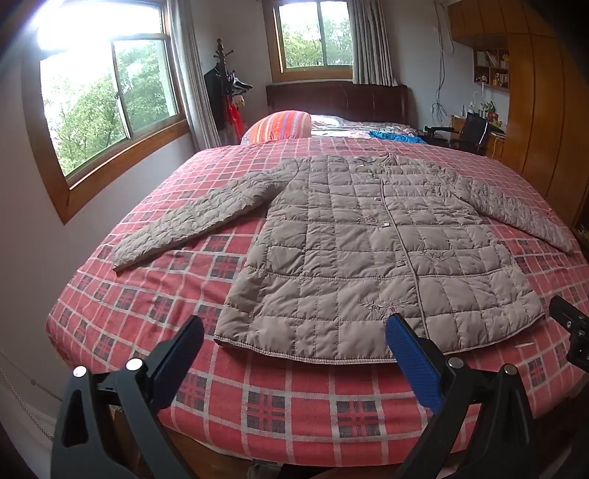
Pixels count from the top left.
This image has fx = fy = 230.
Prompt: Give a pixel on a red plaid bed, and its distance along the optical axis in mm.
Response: (279, 405), 189 mm

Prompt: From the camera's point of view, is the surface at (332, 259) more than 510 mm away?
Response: no

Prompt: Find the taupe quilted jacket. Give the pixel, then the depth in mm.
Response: (367, 251), 309 mm

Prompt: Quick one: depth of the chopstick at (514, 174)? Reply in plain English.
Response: The camera can't see the chopstick from here.

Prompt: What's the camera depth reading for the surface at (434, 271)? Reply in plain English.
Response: The depth of the surface at (434, 271) is 264 mm.

